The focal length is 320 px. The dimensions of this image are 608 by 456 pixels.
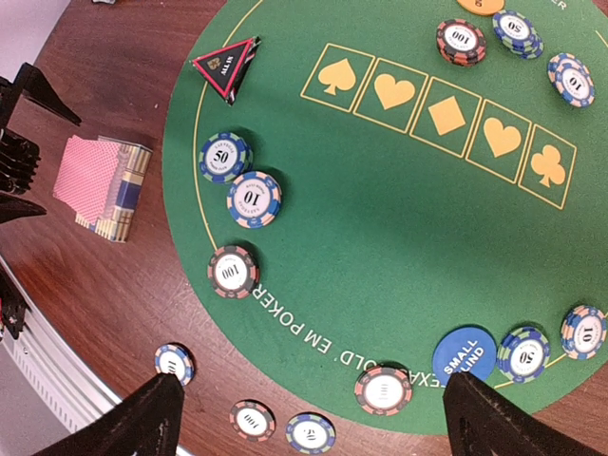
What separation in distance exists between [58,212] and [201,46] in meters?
0.251

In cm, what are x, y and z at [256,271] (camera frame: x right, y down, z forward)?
(-3.8, 3.3, 23.2)

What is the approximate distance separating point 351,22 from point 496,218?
0.199 metres

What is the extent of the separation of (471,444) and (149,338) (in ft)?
0.891

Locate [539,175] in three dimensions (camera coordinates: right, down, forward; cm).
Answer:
(17.3, -3.8, 19.8)

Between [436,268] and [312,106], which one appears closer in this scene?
[436,268]

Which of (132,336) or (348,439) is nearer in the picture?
(348,439)

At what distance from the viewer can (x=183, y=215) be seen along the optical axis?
0.842ft

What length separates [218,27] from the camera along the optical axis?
0.881 feet

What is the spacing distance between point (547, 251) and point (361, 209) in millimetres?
147

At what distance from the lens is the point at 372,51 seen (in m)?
0.233

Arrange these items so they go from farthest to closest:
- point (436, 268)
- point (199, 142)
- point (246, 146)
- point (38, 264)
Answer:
point (38, 264)
point (199, 142)
point (246, 146)
point (436, 268)

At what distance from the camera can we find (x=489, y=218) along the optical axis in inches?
8.09

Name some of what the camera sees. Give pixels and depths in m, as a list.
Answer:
- green mat (400, 248): 0.218 m

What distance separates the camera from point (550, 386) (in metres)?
0.182

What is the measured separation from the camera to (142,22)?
29.9 centimetres

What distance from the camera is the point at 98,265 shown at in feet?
0.916

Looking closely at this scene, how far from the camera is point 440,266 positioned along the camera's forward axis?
211mm
